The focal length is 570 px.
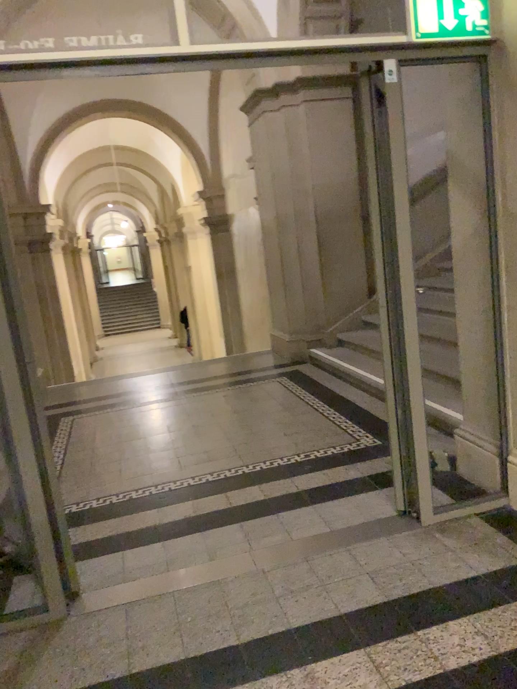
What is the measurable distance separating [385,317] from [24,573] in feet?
6.48

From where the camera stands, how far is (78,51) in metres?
2.10

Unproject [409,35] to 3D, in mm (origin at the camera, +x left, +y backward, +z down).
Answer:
(-635, -2393, -1263)

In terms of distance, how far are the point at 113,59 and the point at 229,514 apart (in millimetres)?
2238

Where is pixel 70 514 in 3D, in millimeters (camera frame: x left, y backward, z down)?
(1070, -3271, 1012)

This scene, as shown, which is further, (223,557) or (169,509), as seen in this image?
(169,509)

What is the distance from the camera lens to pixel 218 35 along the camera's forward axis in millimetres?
2236

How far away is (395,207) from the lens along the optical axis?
2.59 meters

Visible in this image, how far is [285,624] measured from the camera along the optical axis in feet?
7.00

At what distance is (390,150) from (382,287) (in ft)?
2.03

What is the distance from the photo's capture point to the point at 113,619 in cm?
232

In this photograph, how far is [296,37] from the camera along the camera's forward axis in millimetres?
2299

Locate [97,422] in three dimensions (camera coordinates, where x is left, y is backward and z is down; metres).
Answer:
(1.39, -4.97, 0.74)

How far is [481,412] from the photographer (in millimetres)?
2990

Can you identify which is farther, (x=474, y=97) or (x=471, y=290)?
(x=471, y=290)

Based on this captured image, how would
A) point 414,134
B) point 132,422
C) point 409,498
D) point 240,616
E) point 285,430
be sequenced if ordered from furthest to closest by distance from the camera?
point 132,422 → point 285,430 → point 414,134 → point 409,498 → point 240,616

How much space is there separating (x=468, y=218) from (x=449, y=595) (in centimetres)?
171

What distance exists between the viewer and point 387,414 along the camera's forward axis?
2797 mm

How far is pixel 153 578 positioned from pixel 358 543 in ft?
3.09

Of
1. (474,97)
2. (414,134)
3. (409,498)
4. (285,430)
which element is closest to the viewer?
(474,97)

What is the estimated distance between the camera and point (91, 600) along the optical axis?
247cm

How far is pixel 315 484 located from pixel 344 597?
109cm
